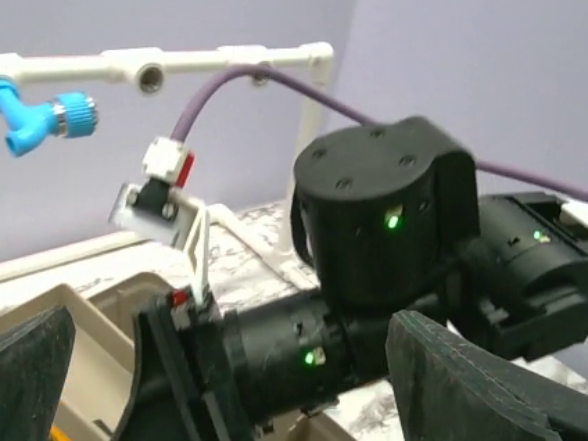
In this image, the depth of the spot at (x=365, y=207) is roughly 20.9 cm.
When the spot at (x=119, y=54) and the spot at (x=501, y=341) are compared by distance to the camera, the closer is the spot at (x=501, y=341).
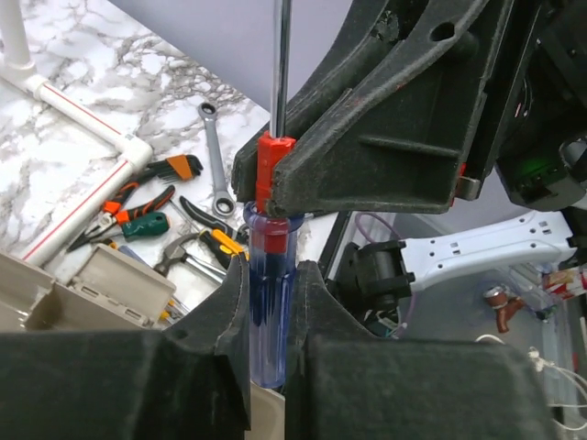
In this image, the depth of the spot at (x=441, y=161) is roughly 14.1 cm.
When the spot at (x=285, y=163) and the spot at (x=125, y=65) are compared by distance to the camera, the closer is the spot at (x=285, y=163).
